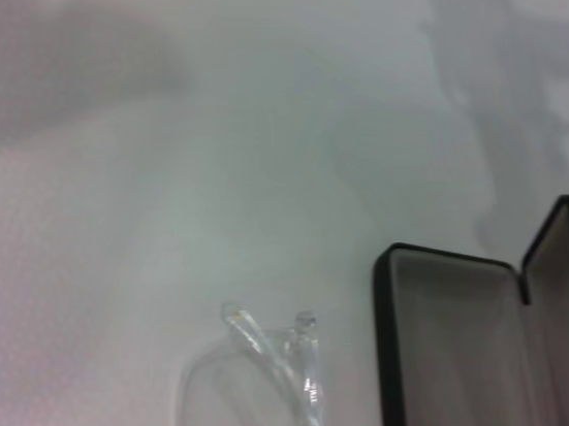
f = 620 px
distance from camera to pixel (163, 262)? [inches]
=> 9.5 in
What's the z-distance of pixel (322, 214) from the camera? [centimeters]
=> 27.8 cm
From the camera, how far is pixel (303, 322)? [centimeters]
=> 24.9 cm
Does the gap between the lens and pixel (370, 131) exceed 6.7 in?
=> yes
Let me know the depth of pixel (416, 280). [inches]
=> 10.3 in
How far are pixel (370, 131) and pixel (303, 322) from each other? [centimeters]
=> 11.3 cm
